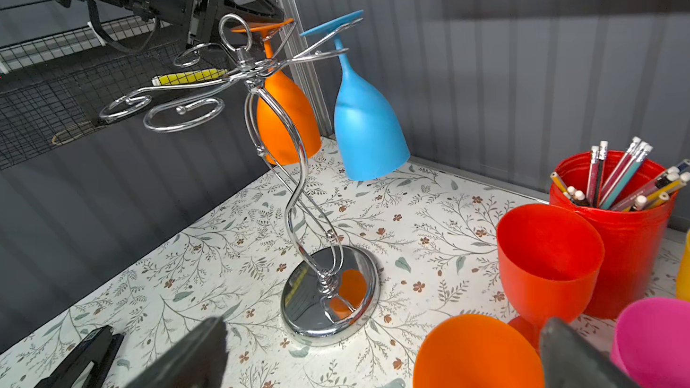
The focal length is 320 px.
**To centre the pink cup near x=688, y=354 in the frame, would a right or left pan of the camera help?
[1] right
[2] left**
[1] right

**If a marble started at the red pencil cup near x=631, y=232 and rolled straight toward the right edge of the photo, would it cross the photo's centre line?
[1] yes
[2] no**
[2] no

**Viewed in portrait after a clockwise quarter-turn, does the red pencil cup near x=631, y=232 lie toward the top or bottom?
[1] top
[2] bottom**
[2] bottom

